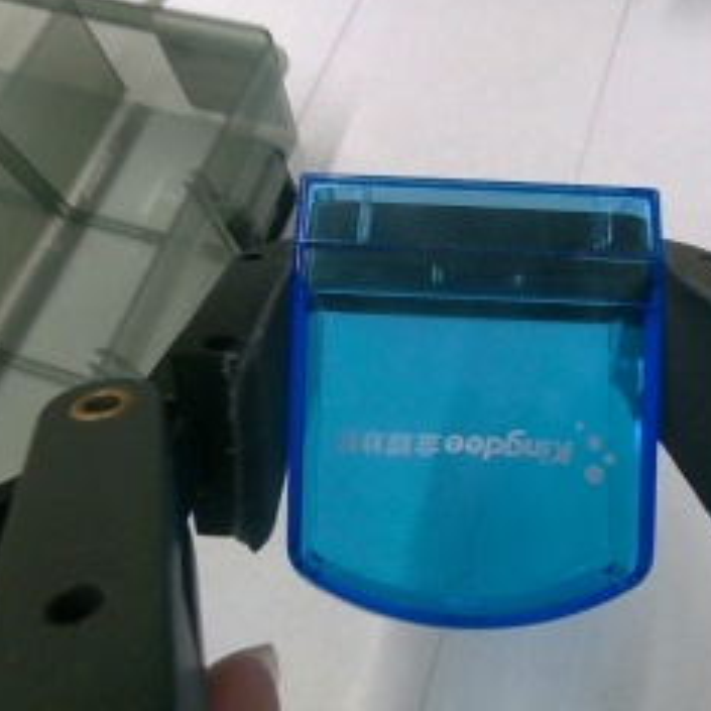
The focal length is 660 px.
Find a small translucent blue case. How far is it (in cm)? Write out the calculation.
Position in the image: (476, 285)
Edges: (468, 625), (481, 184)
Apparent span = sqrt((481 - 468)^2 + (625 - 184)^2) = 441 px
True span ≈ 6.2 cm
Distance from the camera = focal length * true span / apparent span = 660 * 6.2 / 441 = 9.3 cm
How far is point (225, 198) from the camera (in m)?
0.165
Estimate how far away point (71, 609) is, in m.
0.052
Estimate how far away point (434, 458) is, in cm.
9.2
